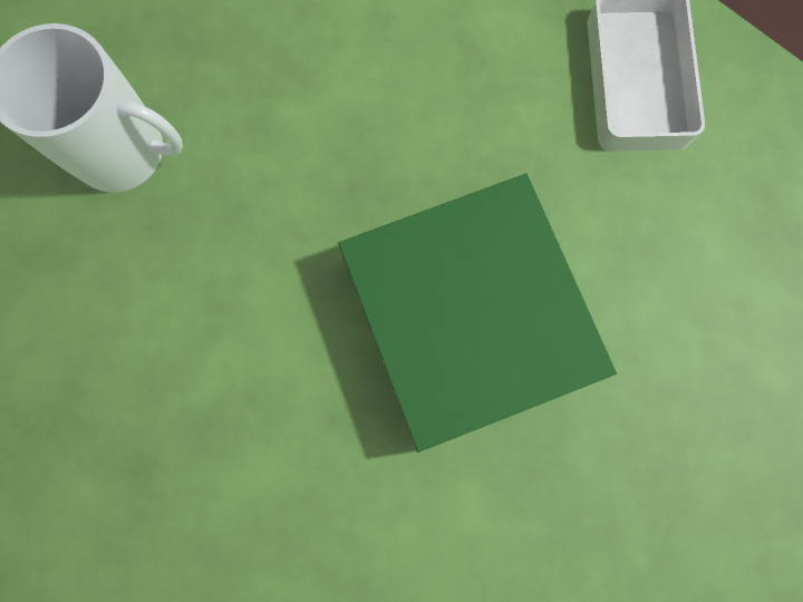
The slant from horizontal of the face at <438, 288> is 0 degrees.
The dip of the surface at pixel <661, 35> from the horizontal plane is 0 degrees.
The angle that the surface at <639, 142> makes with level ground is 89 degrees.
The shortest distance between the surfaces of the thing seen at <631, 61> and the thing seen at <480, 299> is 8.8 cm.
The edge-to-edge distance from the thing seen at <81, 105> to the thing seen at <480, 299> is 14.9 cm.
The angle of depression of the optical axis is 79 degrees.
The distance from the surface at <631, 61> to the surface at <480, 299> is 27.4 cm.
